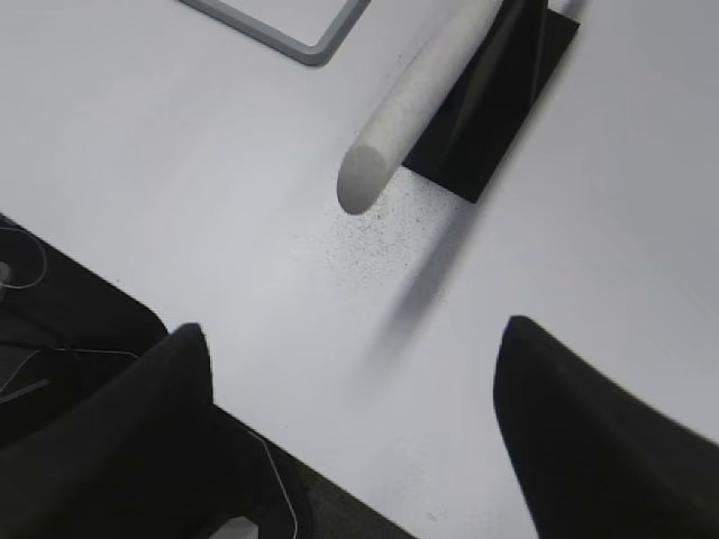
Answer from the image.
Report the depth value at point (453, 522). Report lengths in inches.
11.7
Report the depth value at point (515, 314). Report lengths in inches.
13.1
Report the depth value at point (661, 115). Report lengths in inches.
14.6
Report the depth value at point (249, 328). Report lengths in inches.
12.9
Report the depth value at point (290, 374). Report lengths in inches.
12.6
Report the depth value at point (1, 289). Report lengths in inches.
40.9
